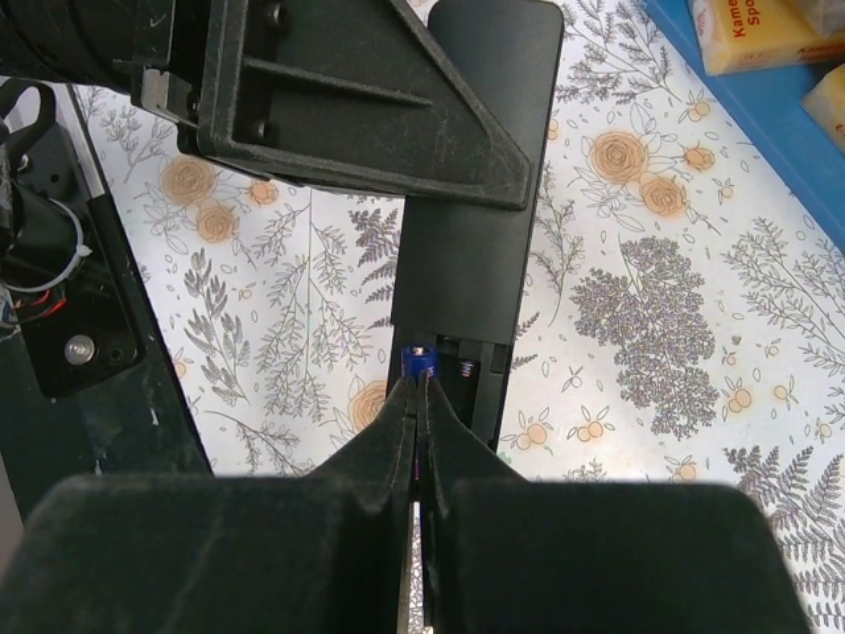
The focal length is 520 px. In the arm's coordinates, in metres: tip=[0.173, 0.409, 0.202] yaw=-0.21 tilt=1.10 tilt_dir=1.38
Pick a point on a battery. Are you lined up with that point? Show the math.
Battery: at (417, 357)
Spot straight below the gripper: (434, 418)
Offset right in the picture ≈ 0.000 m
Offset up in the picture ≈ 0.009 m
Picture right, in the arm's axes = (cos(yaw), sin(yaw)) = (cos(-0.21), sin(-0.21)) = (0.978, -0.208)
Picture up, in the arm's axes = (-sin(yaw), cos(yaw)) = (0.208, 0.978)
Move = offset right × picture right + offset up × picture up = 0.000 × (0.978, -0.208) + 0.009 × (0.208, 0.978) = (0.002, 0.009) m
Goal = tip + move = (0.173, 0.409) + (0.002, 0.009) = (0.175, 0.418) m
Length of the move = √(0.002² + 0.009²) = 0.009 m
Lined up (within 0.02 m)? 0.009 < 0.02, so yes
